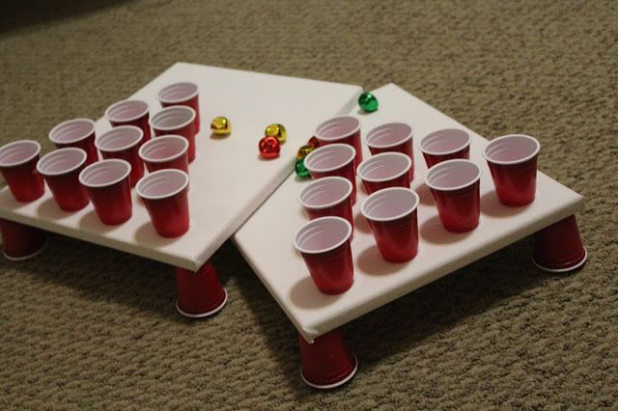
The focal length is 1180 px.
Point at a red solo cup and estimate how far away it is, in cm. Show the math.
Position in the image: (327, 253)
Edges: (318, 218), (338, 293)
Size in pixels = √((338 - 318)² + (293 - 218)²) = 78 px
True size ≈ 6.3 cm
Distance from the camera = focal length × true size / size in pixels = 1180 × 6.3 / 78 = 95.3 cm
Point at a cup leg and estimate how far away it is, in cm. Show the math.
Position in the image: (326, 361)
Edges: (299, 334), (343, 383)
Size in pixels = √((343 - 299)² + (383 - 334)²) = 66 px
True size ≈ 5.3 cm
Distance from the camera = focal length × true size / size in pixels = 1180 × 5.3 / 66 = 94.8 cm
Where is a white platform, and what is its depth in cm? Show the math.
Position in the image: (364, 249)
Edges: (260, 275), (552, 179)
Size in pixels = √((552 - 260)² + (275 - 179)²) = 307 px
True size ≈ 25.7 cm
Distance from the camera = focal length × true size / size in pixels = 1180 × 25.7 / 307 = 98.8 cm
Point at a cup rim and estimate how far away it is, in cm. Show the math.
Position in the image: (382, 193)
Edges: (360, 209), (419, 199)
Size in pixels = √((419 - 360)² + (209 - 199)²) = 60 px
True size ≈ 5.0 cm
Distance from the camera = focal length × true size / size in pixels = 1180 × 5.0 / 60 = 98.3 cm
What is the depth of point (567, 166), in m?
1.136
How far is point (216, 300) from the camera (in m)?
1.055
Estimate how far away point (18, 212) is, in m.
1.123
